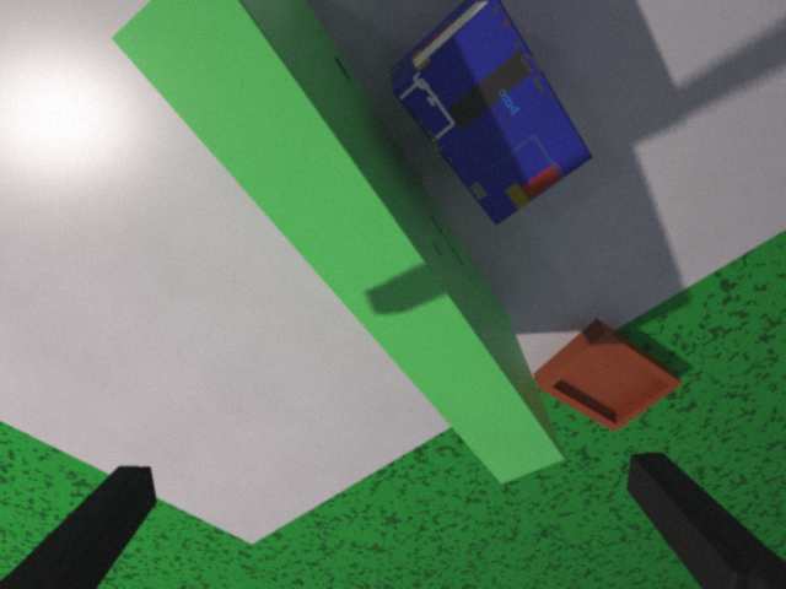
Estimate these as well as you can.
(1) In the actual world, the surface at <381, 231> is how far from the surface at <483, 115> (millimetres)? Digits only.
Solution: 61
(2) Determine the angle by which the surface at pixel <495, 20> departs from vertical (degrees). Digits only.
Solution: 90
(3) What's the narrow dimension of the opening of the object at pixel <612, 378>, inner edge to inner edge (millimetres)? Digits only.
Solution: 44
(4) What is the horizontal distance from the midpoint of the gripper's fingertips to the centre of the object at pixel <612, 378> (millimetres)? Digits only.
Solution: 187
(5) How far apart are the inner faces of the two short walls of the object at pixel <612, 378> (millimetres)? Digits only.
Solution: 63
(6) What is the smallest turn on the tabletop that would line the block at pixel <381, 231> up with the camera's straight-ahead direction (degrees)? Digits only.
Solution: 32
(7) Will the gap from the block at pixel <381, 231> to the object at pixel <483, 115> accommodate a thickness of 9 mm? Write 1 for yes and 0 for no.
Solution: 1
